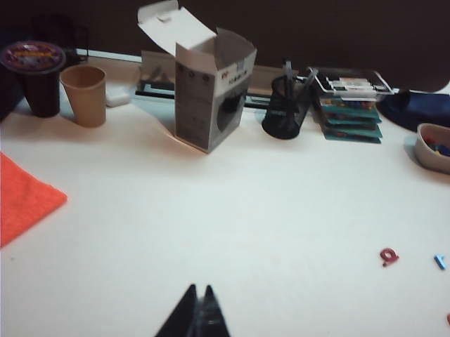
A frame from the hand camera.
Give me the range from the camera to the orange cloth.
46 cm
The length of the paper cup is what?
11 cm
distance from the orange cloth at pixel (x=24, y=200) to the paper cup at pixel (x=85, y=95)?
20 cm
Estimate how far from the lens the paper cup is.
54 cm
